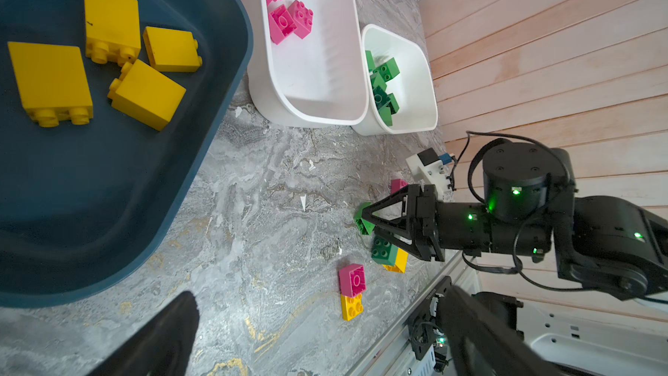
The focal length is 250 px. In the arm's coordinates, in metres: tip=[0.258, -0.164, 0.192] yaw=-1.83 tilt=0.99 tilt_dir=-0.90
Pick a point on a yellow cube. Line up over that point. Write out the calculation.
Yellow cube: pixel (111, 9)
Spot straight below the gripper: (179, 265)
Error right in the picture ≈ -0.079 m
Error up in the picture ≈ 0.177 m
Picture right, in the arm's axes = (cos(yaw), sin(yaw)) = (cos(-1.83), sin(-1.83)) = (-0.256, -0.967)
Picture up, in the arm's axes = (-sin(yaw), cos(yaw)) = (0.967, -0.256)
Move = error right × picture right + error up × picture up = -0.079 × (-0.256, -0.967) + 0.177 × (0.967, -0.256) = (0.191, 0.031) m
New position = tip + move = (0.258, -0.164) + (0.191, 0.031) = (0.449, -0.133) m
Length of the move = √(0.191² + 0.031²) = 0.193 m
Already lined up (within 0.02 m)? 0.193 ≥ 0.02, so no
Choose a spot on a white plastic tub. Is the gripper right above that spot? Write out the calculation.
White plastic tub: pixel (308, 87)
Spot straight below the gripper: (179, 265)
Error right in the picture ≈ 0.140 m
Error up in the picture ≈ 0.214 m
Picture right, in the arm's axes = (cos(yaw), sin(yaw)) = (cos(-1.83), sin(-1.83)) = (-0.256, -0.967)
Picture up, in the arm's axes = (-sin(yaw), cos(yaw)) = (0.967, -0.256)
Move = error right × picture right + error up × picture up = 0.140 × (-0.256, -0.967) + 0.214 × (0.967, -0.256) = (0.171, -0.190) m
New position = tip + move = (0.258, -0.164) + (0.171, -0.190) = (0.429, -0.354) m
Length of the move = √(0.171² + (-0.190)²) = 0.256 m
Lined up (within 0.02 m)? 0.256 ≥ 0.02, so no
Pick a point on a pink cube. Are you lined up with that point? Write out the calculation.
Pink cube: pixel (303, 15)
Spot straight below the gripper: (179, 265)
Error right in the picture ≈ 0.107 m
Error up in the picture ≈ 0.292 m
Picture right, in the arm's axes = (cos(yaw), sin(yaw)) = (cos(-1.83), sin(-1.83)) = (-0.256, -0.967)
Picture up, in the arm's axes = (-sin(yaw), cos(yaw)) = (0.967, -0.256)
Move = error right × picture right + error up × picture up = 0.107 × (-0.256, -0.967) + 0.292 × (0.967, -0.256) = (0.255, -0.178) m
New position = tip + move = (0.258, -0.164) + (0.255, -0.178) = (0.513, -0.342) m
Length of the move = √(0.255² + (-0.178)²) = 0.311 m
Lined up (within 0.02 m)? 0.311 ≥ 0.02, so no
